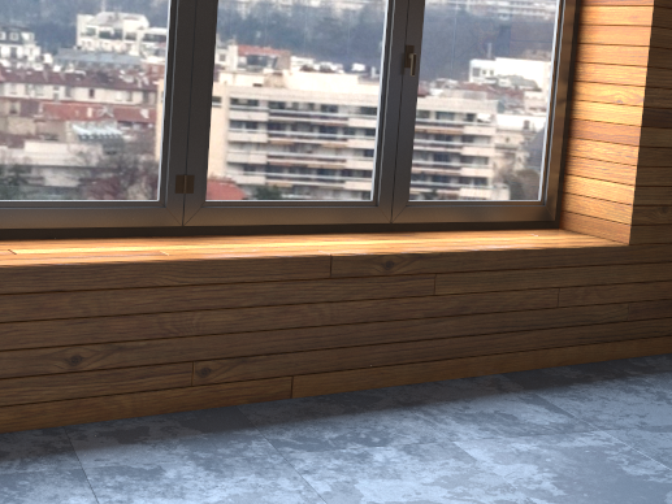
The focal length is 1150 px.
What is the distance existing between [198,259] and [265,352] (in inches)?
17.5

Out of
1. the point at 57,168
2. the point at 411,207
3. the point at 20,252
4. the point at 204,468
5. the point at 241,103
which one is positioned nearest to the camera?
the point at 204,468

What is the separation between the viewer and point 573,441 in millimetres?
3976

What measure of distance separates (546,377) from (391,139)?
1.19 metres

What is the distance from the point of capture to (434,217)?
506 cm

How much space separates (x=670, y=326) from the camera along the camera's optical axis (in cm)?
534

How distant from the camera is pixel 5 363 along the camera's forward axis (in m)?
3.69

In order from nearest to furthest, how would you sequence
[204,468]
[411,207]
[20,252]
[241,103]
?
[204,468], [20,252], [241,103], [411,207]

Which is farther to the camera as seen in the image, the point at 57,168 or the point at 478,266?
the point at 478,266

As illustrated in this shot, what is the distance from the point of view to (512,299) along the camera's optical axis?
4775 millimetres

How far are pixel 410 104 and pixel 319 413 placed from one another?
1468mm

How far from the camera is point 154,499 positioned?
10.7ft

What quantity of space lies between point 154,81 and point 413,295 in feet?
4.18

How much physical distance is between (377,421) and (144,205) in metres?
1.18

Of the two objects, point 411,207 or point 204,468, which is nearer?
point 204,468

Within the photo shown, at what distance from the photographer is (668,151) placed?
514 cm

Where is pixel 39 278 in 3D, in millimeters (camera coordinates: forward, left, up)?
(3699, 918, -80)

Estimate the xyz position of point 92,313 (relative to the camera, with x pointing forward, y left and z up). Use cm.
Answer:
(381, 78, -20)

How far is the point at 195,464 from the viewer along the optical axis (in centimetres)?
355

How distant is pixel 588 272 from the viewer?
499 cm

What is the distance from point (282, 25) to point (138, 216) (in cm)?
93

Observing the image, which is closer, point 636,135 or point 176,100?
point 176,100

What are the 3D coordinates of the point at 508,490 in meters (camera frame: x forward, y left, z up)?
(3.47, -0.52, -0.72)
